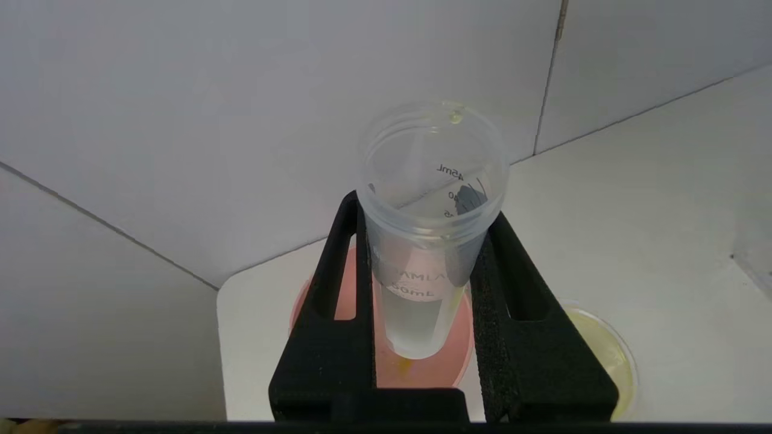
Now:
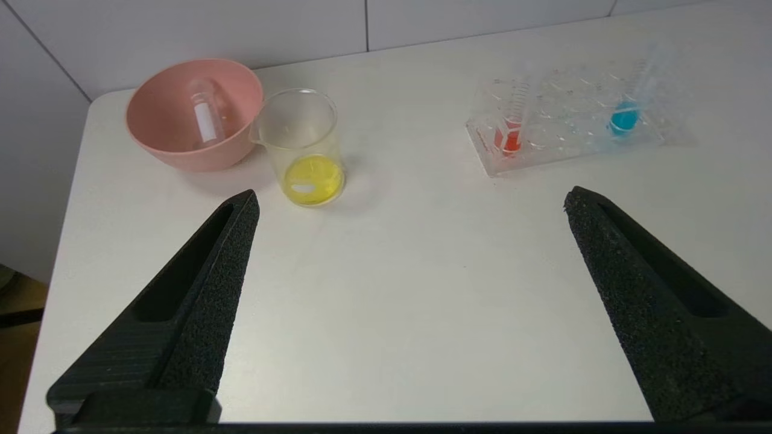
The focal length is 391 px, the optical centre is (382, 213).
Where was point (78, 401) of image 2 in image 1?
on the gripper
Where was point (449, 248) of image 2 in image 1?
out of view
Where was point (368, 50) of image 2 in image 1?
[530, 153]
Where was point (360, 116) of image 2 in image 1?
[560, 259]
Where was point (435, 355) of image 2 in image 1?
out of view
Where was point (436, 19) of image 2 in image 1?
[624, 97]
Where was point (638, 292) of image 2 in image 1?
on the gripper
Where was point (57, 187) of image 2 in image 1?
[181, 359]
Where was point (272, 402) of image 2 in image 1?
out of view
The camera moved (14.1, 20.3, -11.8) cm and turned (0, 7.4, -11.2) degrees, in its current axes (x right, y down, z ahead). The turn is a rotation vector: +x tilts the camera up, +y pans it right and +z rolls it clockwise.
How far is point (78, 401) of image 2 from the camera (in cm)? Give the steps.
In image 1: it moves with the camera, so can't triangulate
Depth by eye ≈ 5.8 cm
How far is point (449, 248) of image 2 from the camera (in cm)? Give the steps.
In image 1: out of view, so can't triangulate
Depth by eye ≈ 42.2 cm
